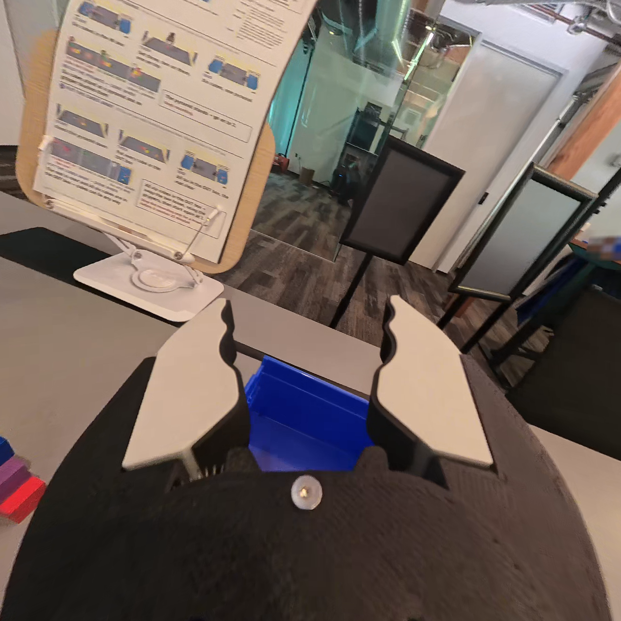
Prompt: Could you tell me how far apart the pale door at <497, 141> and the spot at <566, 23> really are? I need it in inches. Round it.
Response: 39 in

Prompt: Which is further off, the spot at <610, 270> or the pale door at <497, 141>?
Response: the pale door at <497, 141>

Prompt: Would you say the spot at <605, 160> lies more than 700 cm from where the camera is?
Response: no

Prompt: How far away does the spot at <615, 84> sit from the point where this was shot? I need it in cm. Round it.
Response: 179 cm

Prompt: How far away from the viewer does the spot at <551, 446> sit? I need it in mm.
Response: 601 mm

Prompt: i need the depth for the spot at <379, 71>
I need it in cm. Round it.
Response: 418 cm

